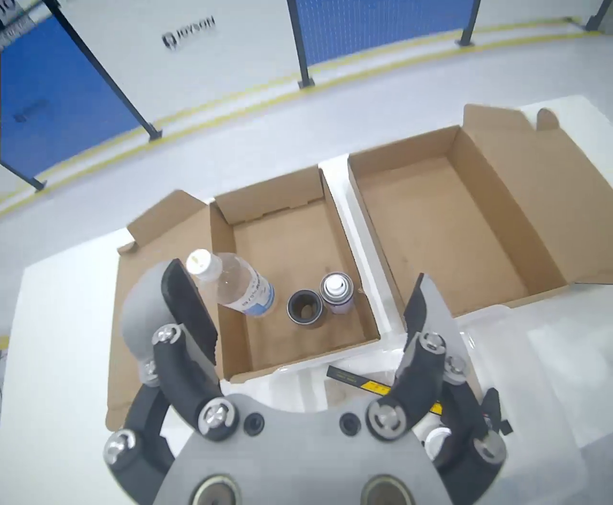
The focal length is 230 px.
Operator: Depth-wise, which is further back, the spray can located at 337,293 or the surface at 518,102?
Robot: The surface at 518,102
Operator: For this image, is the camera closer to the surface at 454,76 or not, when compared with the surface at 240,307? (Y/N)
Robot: N
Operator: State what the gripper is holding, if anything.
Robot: Nothing, its fingers are open.
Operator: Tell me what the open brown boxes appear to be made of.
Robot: They appear to be made of cardboard.
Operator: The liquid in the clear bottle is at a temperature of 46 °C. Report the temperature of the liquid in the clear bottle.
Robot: The liquid in the clear bottle is at 46 °C.
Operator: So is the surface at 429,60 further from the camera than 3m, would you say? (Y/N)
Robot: N
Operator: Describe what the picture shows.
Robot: An open two-fingered gripper is above a white table with two open cardboard boxes, one empty and the other holding a clear bottle, a small can and a dark round cylinder.
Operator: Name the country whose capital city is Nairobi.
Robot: Kenya
